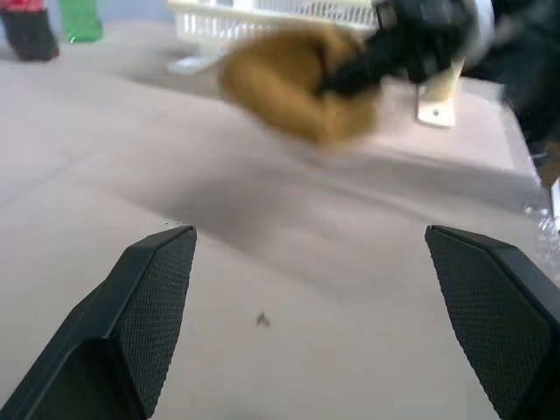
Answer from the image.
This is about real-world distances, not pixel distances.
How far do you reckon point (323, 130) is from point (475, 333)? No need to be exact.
Somewhere around 15cm.
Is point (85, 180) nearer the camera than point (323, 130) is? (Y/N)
N
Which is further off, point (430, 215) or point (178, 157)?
Point (178, 157) is the farther one.
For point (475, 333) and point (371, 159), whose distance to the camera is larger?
It would be point (371, 159).
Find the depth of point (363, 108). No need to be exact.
Close to 22cm.
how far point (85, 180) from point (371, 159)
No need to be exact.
26cm or so.
